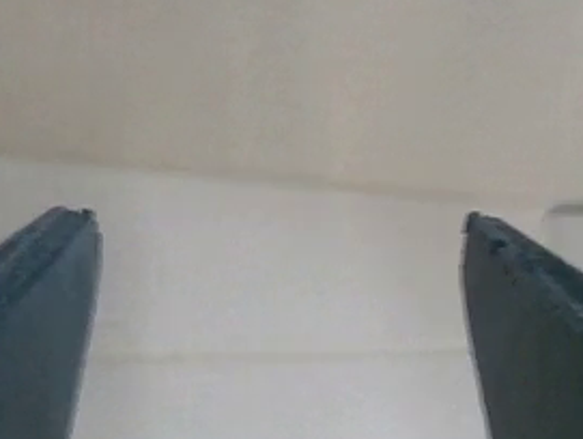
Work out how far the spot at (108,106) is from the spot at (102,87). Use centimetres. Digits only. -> 0.7
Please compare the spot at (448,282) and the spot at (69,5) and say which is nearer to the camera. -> spot at (69,5)
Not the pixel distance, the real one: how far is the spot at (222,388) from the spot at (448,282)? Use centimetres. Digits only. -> 10.2
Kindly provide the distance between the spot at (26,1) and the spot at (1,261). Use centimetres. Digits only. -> 12.6
